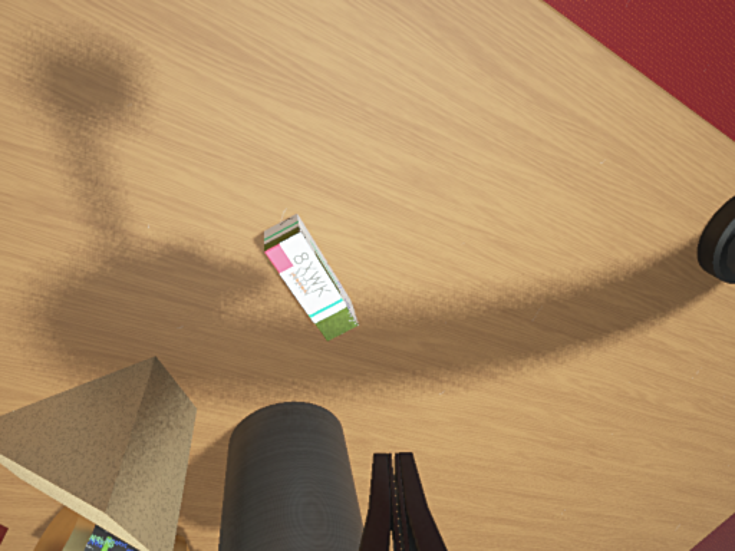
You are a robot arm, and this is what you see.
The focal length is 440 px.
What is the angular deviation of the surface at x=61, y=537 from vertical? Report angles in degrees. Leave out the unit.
1

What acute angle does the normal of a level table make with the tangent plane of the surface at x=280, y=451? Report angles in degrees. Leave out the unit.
1

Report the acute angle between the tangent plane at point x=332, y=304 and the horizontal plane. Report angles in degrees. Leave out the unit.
1

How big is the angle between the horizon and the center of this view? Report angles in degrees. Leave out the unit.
58

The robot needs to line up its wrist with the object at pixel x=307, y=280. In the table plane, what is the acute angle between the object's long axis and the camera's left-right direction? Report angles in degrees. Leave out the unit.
65

